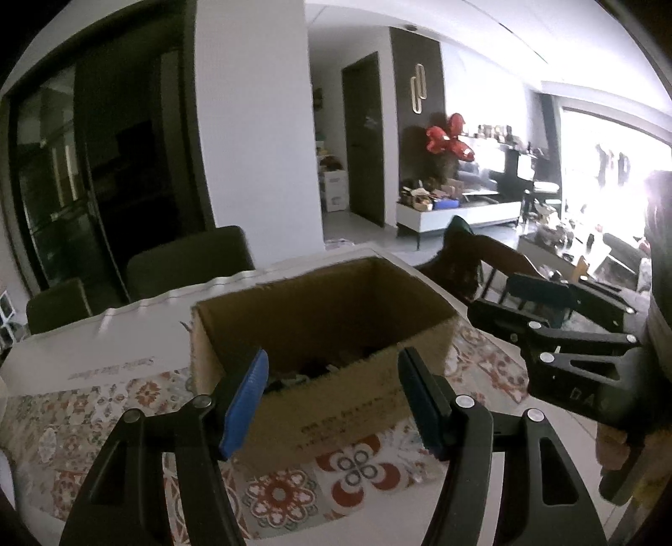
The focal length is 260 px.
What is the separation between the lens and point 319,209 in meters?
1.460

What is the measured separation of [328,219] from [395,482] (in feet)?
11.021

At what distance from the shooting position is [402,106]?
2.006 meters

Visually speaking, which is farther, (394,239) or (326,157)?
(326,157)

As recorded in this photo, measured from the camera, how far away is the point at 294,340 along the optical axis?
329mm

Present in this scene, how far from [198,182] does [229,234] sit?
0.716 metres

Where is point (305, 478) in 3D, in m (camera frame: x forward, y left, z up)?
(0.223, 0.029, -0.210)

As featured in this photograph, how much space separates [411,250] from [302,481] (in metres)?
2.390

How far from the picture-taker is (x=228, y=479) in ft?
0.707

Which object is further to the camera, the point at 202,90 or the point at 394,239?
the point at 394,239

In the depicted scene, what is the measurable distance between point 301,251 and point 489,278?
45.31 inches

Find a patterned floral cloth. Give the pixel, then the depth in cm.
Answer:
[294,492], 20.9 cm

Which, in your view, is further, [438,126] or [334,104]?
[334,104]

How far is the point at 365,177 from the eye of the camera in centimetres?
302.4

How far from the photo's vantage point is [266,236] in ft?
4.608

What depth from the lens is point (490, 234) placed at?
8.837 feet

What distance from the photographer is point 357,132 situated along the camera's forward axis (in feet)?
9.445

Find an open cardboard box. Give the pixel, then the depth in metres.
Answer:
[336,336], 0.356 metres

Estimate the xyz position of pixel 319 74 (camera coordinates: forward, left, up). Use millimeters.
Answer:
(2965, 207, 3229)
